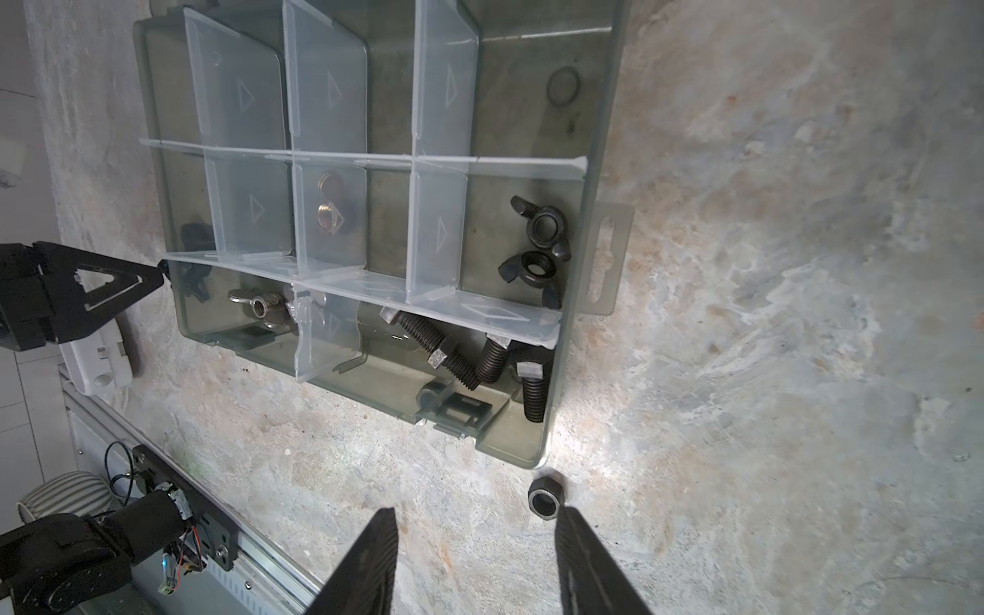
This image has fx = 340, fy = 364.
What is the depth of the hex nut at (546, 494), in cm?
20.4
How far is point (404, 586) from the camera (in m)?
0.307
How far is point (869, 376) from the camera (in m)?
0.147
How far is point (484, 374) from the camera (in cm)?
20.6
